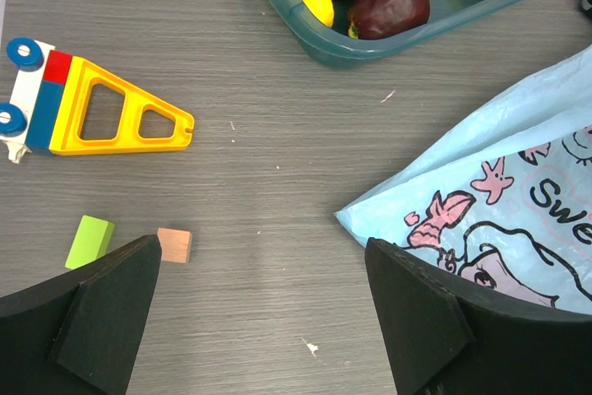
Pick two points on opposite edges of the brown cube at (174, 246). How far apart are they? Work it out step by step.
True span ≈ 3.1 cm
Opposite edges: (174, 229), (174, 262)
Span in the image = 262 - 229 = 33 px
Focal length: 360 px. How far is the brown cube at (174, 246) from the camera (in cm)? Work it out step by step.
Depth = focal length * true span / span in the image = 360 * 3.1 / 33 = 33.8 cm
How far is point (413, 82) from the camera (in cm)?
42.4
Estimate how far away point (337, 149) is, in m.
0.397
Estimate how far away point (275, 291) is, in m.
0.363
